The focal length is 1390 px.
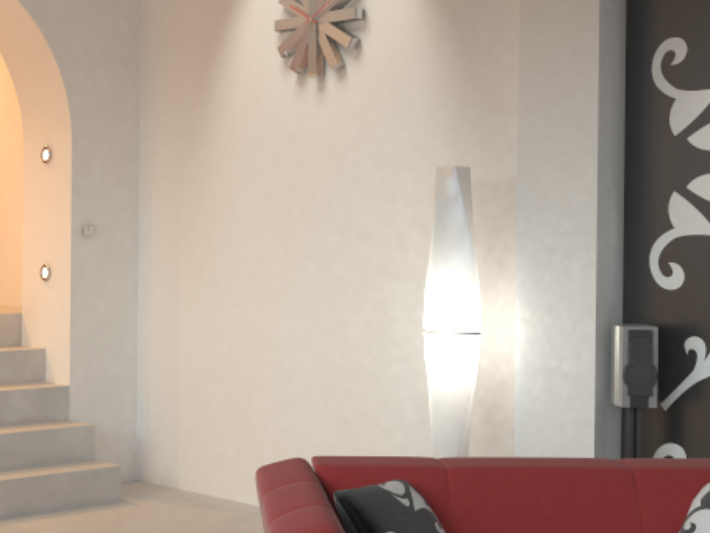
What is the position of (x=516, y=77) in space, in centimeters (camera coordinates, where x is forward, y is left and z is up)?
(641, -73, 86)

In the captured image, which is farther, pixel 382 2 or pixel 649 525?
pixel 382 2

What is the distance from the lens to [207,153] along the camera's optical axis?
25.7ft

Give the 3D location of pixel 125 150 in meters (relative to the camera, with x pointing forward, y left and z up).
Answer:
(8.19, 1.37, 0.69)

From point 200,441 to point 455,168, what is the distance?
262 centimetres

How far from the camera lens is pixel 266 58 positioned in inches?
296

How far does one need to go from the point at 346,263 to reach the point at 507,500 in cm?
285

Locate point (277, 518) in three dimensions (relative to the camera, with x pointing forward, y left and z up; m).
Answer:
(3.92, 0.22, -0.71)

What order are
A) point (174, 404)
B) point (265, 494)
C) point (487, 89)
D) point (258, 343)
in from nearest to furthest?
point (265, 494), point (487, 89), point (258, 343), point (174, 404)

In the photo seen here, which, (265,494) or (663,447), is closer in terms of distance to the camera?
(265,494)

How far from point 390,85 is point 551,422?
191 cm

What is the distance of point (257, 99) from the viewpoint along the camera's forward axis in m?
7.56

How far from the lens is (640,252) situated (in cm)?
599

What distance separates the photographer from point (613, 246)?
19.6 feet

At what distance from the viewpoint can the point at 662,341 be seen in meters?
5.92

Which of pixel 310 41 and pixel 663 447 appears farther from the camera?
pixel 310 41

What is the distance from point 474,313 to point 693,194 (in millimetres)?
1024

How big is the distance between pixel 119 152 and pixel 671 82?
3523 mm

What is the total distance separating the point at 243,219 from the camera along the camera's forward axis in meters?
7.64

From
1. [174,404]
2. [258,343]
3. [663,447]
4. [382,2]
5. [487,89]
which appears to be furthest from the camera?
[174,404]

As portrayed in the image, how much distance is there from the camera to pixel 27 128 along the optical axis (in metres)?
8.19

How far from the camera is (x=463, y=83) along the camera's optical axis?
6609 millimetres

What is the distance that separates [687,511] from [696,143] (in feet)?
6.15
